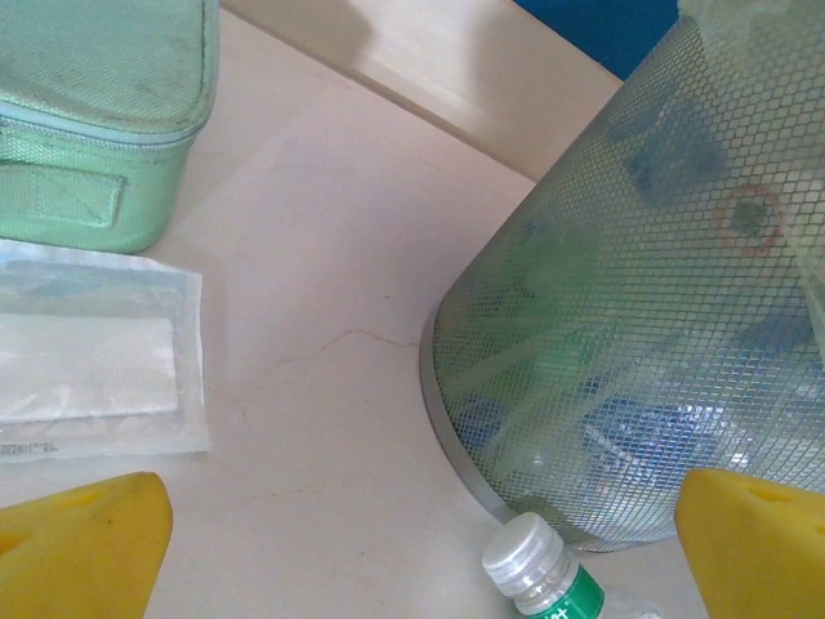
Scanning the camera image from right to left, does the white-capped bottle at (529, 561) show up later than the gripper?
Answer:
no
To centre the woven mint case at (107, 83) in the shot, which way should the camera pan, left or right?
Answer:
left
